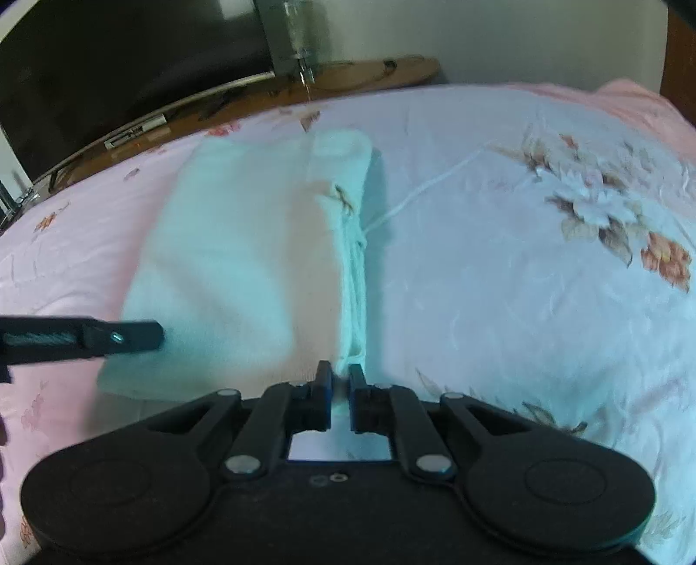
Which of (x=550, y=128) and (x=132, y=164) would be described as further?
(x=132, y=164)

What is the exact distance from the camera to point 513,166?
27.7 centimetres

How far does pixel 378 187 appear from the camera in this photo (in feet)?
0.920

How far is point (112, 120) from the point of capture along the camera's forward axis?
30.42 inches

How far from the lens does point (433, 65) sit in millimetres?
803

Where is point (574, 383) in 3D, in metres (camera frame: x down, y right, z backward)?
(0.050, 0.134, -0.145)

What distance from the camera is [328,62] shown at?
0.915 meters

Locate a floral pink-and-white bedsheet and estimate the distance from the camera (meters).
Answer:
(522, 283), 0.194 meters

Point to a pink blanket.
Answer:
(631, 100)

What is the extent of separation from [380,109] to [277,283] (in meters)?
0.349

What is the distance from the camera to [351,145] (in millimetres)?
278

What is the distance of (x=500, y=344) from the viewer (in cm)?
17.0

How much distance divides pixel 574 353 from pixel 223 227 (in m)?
0.246

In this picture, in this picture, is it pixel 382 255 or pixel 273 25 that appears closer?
pixel 382 255

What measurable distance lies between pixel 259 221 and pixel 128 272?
158mm

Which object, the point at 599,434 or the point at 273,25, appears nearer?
the point at 599,434

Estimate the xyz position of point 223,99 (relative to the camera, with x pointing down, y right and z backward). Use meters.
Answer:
(-0.598, -0.360, -0.803)

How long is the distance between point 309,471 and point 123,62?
116.0cm

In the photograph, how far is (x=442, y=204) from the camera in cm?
25.6
